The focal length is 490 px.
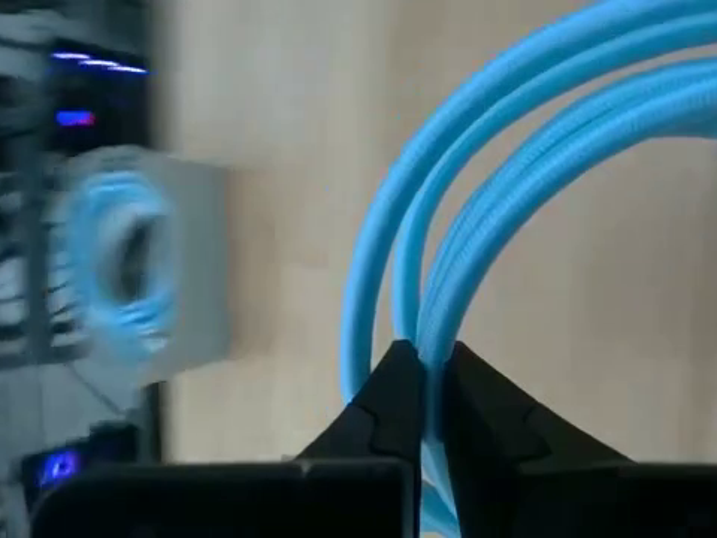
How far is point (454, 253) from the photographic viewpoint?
94mm

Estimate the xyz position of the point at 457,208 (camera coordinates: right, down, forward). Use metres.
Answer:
(0.051, -0.031, 0.249)

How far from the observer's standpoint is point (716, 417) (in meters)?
0.18

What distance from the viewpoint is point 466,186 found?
0.24 m

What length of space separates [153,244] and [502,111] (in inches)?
14.07

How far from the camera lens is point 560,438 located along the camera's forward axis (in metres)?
0.06

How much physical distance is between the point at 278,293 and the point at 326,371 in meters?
0.07

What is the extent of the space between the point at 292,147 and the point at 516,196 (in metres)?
0.27

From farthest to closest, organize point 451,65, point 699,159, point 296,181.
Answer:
point 296,181, point 451,65, point 699,159

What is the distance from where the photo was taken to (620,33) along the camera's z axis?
8.3cm

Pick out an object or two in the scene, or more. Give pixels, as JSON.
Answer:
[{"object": "coiled blue usb cable", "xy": [528, 180]}]

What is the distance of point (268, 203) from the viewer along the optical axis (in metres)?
0.36

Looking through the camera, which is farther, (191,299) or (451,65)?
(191,299)

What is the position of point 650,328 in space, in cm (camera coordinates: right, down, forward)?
(11.9, 2.4, 19.1)

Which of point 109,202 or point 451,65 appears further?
point 109,202

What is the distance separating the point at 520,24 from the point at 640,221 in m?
0.10

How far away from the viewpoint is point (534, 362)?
0.750 ft

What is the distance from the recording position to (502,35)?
0.729 feet
